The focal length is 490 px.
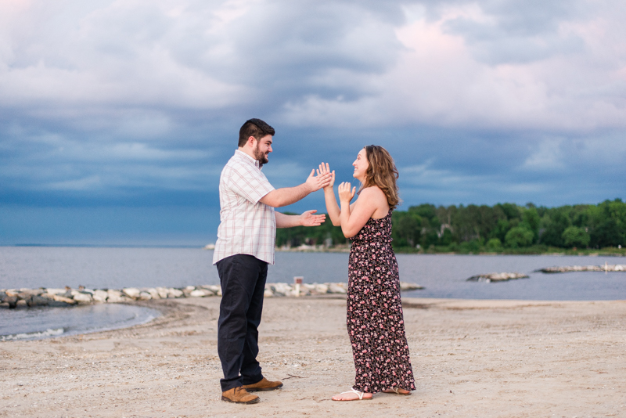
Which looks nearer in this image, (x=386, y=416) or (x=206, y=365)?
(x=386, y=416)

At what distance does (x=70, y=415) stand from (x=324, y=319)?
11475 mm

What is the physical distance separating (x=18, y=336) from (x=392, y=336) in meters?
13.1

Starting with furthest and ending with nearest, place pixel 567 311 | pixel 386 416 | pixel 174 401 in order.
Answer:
pixel 567 311 > pixel 174 401 > pixel 386 416

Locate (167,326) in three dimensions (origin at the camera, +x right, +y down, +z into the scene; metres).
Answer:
(-4.26, 3.44, 14.49)

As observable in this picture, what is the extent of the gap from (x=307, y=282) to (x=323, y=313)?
2616 cm

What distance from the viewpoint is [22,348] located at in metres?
10.2

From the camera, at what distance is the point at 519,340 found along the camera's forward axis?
9297mm

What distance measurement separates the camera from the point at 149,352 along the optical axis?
29.9 feet

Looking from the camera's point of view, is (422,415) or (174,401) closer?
(422,415)

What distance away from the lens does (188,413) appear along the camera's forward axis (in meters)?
4.29

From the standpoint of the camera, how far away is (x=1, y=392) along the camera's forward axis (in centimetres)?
563

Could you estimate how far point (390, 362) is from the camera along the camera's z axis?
462 cm

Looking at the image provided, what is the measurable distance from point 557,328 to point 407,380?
28.0 feet

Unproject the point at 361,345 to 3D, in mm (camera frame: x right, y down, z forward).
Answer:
(456, 1273, 4602)

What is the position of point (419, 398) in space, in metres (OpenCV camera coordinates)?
(1.00, 1.77, 4.63)

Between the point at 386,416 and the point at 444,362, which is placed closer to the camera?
the point at 386,416

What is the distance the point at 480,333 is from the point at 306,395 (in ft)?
23.7

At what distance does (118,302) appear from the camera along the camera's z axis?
76.2 feet

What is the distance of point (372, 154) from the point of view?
4699mm

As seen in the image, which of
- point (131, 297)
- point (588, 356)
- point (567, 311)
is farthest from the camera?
point (131, 297)

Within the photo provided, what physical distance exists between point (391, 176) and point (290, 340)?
6.99 meters

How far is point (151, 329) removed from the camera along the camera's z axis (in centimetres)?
1360
